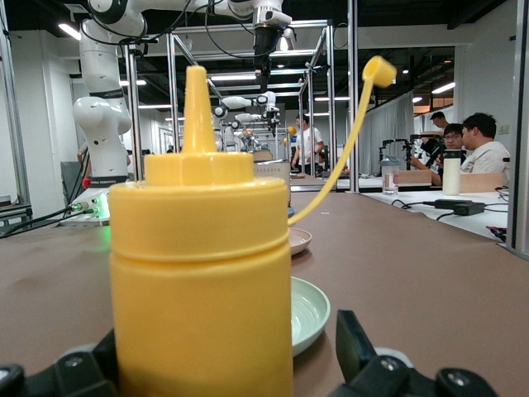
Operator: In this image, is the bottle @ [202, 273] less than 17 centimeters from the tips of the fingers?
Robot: Yes
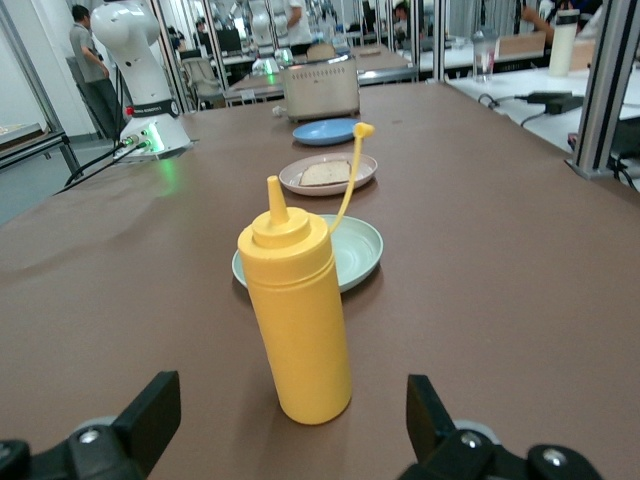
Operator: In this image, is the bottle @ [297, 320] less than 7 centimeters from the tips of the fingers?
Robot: No
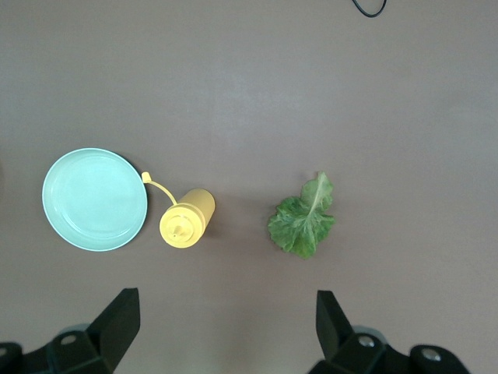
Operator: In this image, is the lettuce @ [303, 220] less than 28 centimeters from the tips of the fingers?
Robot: No
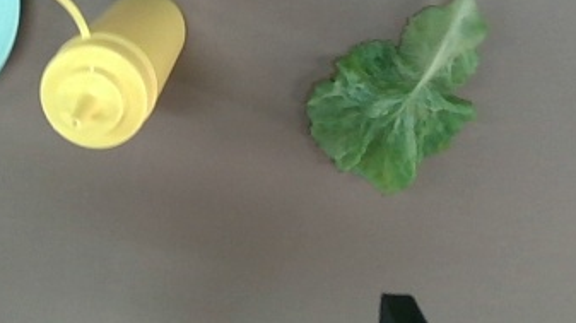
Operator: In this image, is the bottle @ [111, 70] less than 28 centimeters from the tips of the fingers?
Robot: Yes
